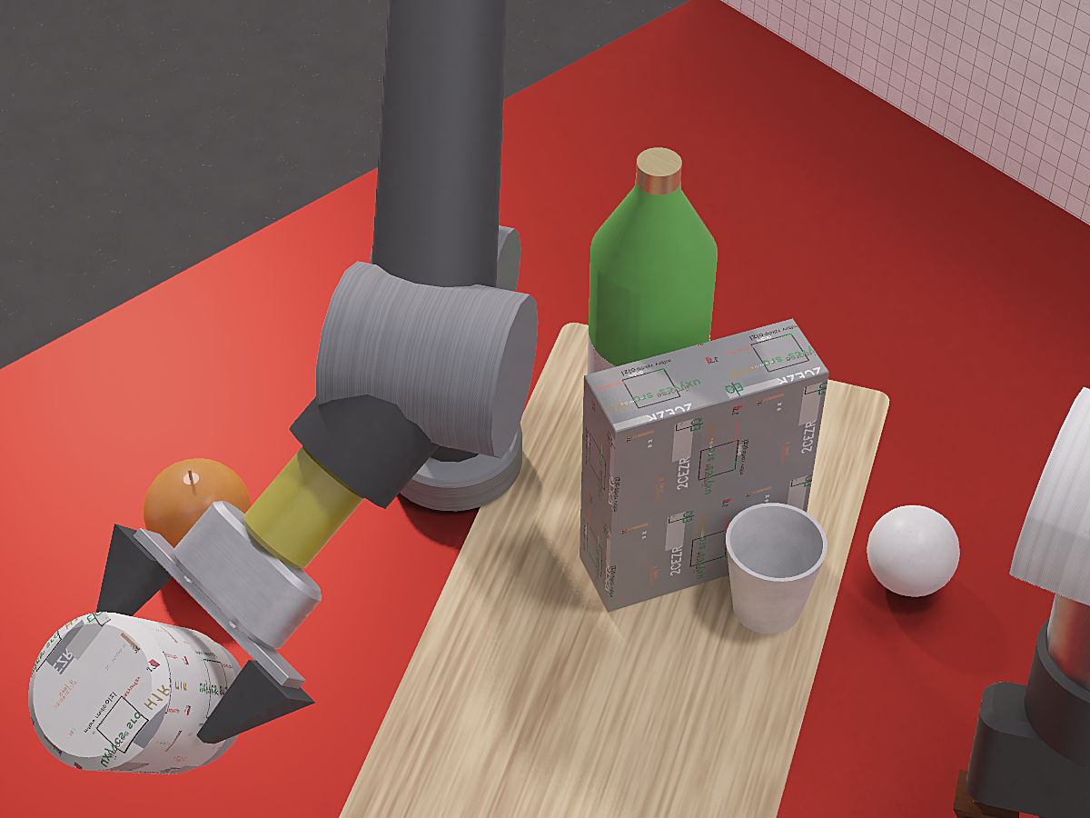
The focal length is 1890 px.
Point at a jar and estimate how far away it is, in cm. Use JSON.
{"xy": [129, 694], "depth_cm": 88.3}
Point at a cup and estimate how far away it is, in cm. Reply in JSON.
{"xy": [775, 554], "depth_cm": 138.2}
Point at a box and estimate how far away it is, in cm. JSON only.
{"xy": [693, 456], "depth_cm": 128.8}
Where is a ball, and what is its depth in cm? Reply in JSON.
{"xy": [913, 551], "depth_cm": 134.8}
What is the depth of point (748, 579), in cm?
131.8
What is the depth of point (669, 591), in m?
1.39
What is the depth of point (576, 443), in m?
1.50
